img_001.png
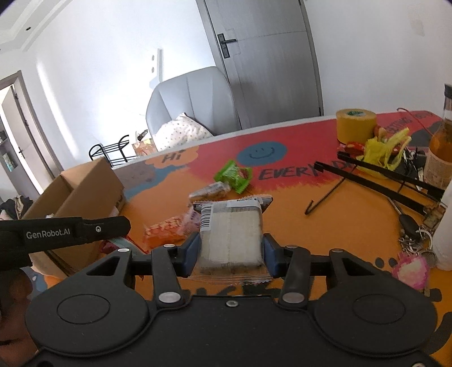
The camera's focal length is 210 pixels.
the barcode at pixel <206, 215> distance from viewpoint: 14.8 cm
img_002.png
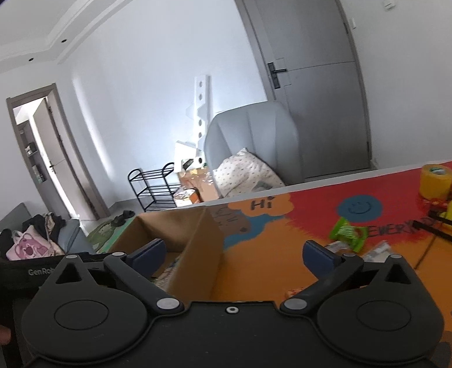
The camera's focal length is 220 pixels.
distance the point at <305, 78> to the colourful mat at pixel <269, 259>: 169.9 cm
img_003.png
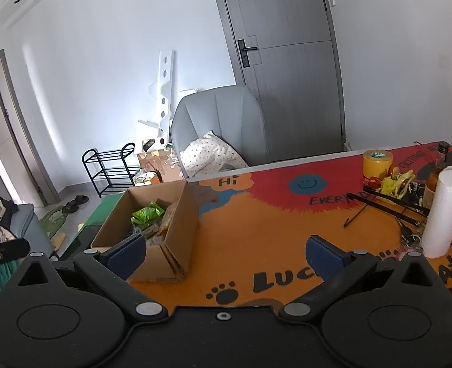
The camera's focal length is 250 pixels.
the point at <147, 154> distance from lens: 201.1 cm
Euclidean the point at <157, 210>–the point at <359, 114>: 160.8 cm
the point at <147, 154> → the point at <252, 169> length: 148.6 cm
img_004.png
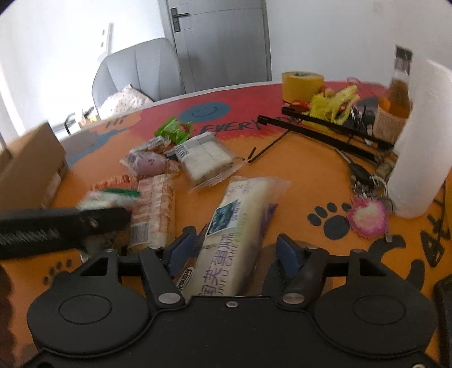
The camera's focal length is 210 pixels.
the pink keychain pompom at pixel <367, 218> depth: 15.9 cm
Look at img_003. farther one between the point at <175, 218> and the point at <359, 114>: The point at <359, 114>
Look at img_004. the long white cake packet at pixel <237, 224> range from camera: 14.2 cm
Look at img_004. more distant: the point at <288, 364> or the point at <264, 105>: The point at <264, 105>
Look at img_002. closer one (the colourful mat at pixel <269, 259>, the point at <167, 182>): The colourful mat at pixel <269, 259>
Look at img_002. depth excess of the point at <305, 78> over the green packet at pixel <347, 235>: 129.3 cm
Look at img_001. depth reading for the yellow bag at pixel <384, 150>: 23.9 cm
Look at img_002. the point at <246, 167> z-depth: 99.0 cm
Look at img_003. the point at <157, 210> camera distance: 52.7 cm
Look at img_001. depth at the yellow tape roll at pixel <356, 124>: 30.0 cm
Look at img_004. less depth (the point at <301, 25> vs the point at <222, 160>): The point at <222, 160>
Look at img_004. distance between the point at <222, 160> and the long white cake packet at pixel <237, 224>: 9.2 cm
